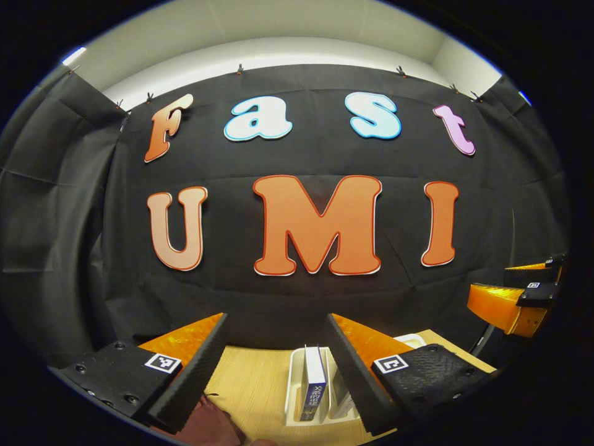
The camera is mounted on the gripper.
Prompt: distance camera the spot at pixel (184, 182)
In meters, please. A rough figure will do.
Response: 0.60 meters

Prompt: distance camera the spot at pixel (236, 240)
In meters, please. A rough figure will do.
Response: 0.58 meters

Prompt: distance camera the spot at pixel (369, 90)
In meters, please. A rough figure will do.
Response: 0.60 meters

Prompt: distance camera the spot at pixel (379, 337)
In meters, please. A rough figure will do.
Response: 0.10 meters

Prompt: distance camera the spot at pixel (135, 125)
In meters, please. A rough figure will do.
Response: 0.65 meters

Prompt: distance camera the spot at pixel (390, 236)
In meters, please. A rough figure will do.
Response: 0.56 meters

